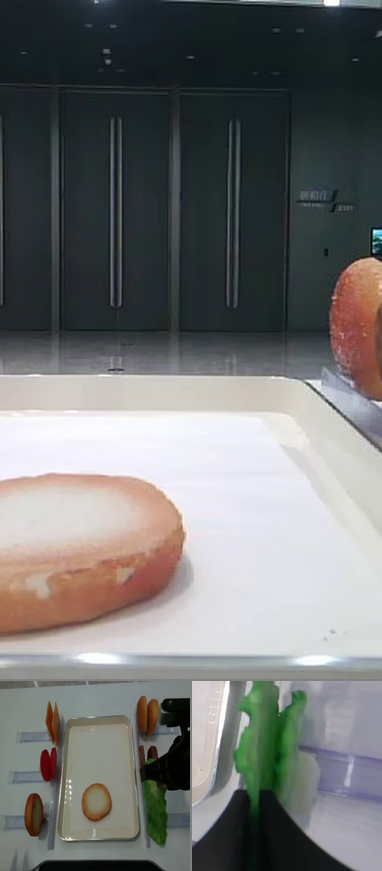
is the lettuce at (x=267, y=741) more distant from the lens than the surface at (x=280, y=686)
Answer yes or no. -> No.
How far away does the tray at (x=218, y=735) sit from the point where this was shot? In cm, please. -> 21.4 centimeters.
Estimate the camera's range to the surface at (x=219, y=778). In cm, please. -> 24.0 centimeters.
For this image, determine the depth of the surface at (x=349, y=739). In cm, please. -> 22.8 centimeters.
